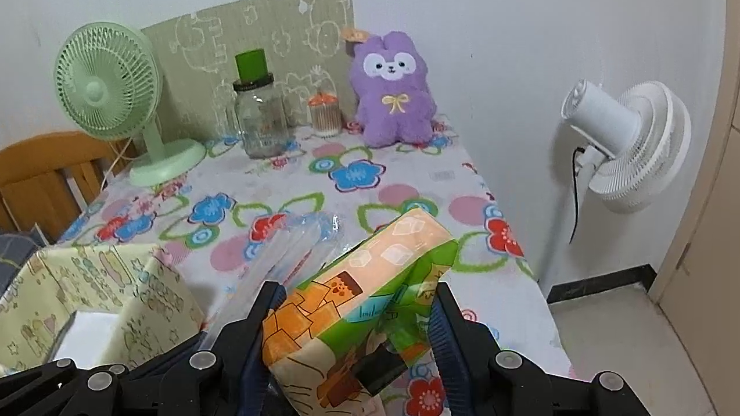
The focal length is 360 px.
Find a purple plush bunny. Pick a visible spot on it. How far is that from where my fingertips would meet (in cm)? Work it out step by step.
Where the fingertips would meet: at (357, 299), depth ≈ 12.9 cm
Purple plush bunny: at (388, 68), depth ≈ 58.7 cm
Ahead = object depth - fingertip depth = 58.7 - 12.9 = 45.8 cm
Right of the fingertips ≈ 5.7 cm
Down from the fingertips ≈ -26.3 cm
Distance = √(ahead² + right² + down²) = √(45.8² + 5.7² + (-26.3)²) = 53.1 cm
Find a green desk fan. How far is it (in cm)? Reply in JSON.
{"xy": [107, 76], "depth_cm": 44.4}
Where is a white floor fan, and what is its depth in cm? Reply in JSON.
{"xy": [636, 134], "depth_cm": 52.0}
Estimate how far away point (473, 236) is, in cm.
38.8
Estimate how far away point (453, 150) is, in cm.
56.8
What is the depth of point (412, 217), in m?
0.117
